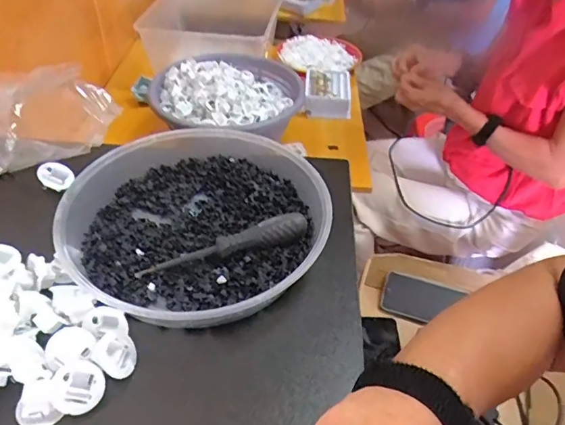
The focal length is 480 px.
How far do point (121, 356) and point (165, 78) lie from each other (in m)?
0.72

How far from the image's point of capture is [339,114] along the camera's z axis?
1084mm

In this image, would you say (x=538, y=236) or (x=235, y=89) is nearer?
(x=235, y=89)

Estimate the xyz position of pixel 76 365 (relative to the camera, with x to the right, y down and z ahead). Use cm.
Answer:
(-14.0, 10.4, 32.4)

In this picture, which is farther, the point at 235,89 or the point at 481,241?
the point at 481,241

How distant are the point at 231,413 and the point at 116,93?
3.446 feet

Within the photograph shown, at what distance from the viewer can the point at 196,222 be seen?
0.45 metres

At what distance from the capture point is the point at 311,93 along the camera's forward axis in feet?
3.49

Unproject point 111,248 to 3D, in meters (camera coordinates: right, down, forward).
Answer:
(-0.147, 0.030, 0.409)

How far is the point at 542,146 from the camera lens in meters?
0.82

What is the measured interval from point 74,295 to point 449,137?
82.4 cm

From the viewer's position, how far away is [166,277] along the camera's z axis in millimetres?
397

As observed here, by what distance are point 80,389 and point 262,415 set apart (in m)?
0.12

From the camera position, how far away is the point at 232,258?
1.347ft

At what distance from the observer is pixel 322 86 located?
1144 mm

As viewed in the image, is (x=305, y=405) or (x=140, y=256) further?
(x=140, y=256)

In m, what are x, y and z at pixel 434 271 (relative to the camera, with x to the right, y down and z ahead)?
(0.285, 0.109, 0.892)

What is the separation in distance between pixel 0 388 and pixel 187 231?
0.607 feet

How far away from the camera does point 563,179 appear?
847 millimetres

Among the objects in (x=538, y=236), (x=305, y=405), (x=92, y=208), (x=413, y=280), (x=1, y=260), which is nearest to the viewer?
(x=305, y=405)

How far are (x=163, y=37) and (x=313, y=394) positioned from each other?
105.0cm

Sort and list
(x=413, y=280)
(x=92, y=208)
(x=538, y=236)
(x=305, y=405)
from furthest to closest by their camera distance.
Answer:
(x=538, y=236), (x=413, y=280), (x=92, y=208), (x=305, y=405)

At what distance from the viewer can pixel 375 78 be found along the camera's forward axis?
1.82 m
